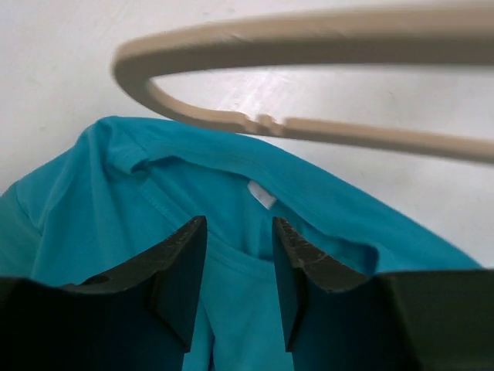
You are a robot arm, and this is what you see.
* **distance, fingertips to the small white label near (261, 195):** 0.064 metres
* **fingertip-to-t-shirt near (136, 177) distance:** 0.105 metres
